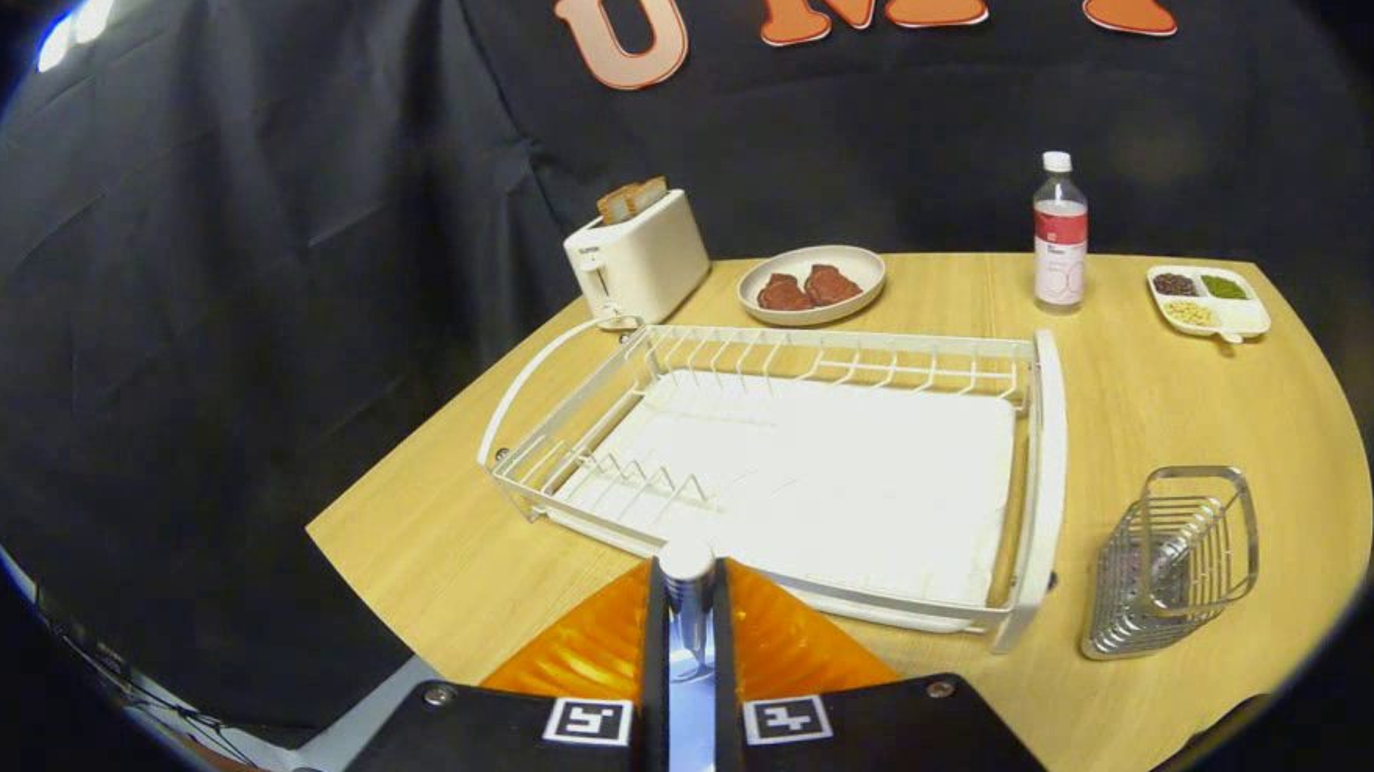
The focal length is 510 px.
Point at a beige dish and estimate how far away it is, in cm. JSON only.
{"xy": [868, 269], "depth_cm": 63.7}
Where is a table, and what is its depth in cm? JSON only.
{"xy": [421, 539], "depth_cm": 43.1}
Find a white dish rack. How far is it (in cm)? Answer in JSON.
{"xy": [1043, 461], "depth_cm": 18.5}
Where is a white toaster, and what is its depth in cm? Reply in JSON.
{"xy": [636, 255], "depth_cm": 63.4}
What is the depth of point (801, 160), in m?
0.75
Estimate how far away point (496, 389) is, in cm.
67.7
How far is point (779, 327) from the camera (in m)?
0.60
